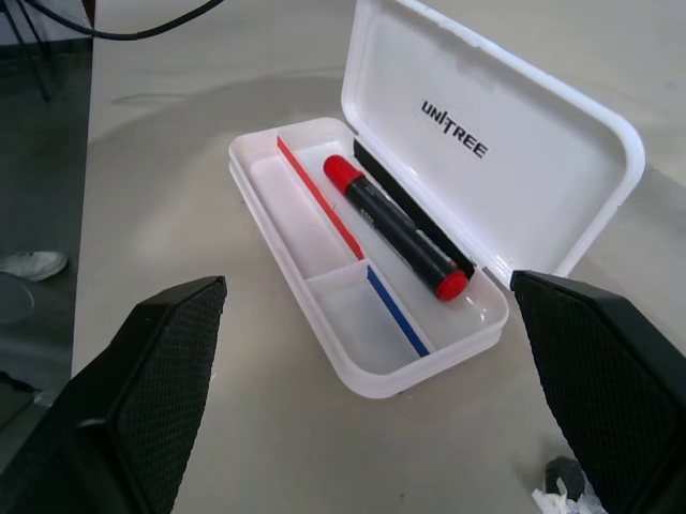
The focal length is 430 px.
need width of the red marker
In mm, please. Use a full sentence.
Measured across, the red marker comes to 19 millimetres.
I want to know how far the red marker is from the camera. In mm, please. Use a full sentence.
Measured from the camera, the red marker is 237 millimetres away.
